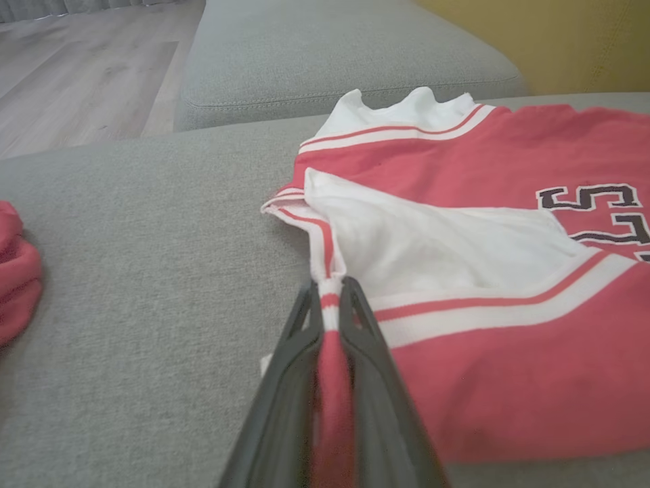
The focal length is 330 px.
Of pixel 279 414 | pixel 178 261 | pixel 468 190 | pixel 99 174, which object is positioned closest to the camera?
pixel 279 414

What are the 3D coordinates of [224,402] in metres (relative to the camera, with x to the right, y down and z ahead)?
(-0.039, 0.061, 0.125)

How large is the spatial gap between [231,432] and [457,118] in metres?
0.26

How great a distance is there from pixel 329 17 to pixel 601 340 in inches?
26.14

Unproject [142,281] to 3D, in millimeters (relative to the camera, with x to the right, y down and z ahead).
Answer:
(-93, 19, 168)

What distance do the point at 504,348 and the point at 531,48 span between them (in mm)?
641

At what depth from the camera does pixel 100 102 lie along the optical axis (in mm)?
1315

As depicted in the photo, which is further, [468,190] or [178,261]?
[468,190]

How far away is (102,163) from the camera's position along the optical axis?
0.28 meters

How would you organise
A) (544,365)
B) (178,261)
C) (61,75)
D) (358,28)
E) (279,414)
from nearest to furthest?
(279,414) → (544,365) → (178,261) → (358,28) → (61,75)

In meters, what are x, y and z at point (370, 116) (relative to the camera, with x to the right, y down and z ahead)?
(0.036, -0.101, 0.266)

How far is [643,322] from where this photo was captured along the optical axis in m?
0.12

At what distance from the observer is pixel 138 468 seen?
0.363ft

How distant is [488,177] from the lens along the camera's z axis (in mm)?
208

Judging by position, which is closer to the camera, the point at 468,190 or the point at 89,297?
the point at 89,297

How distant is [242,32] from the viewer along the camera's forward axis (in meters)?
0.58

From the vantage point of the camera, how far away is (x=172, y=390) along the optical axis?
5.06 inches

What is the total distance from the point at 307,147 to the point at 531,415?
200mm

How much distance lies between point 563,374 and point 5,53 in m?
3.01

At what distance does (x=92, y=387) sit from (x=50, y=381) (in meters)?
0.02

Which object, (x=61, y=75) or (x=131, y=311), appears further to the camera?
(x=61, y=75)

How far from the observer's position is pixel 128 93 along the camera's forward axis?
1.37m

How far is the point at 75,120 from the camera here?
1.21 metres
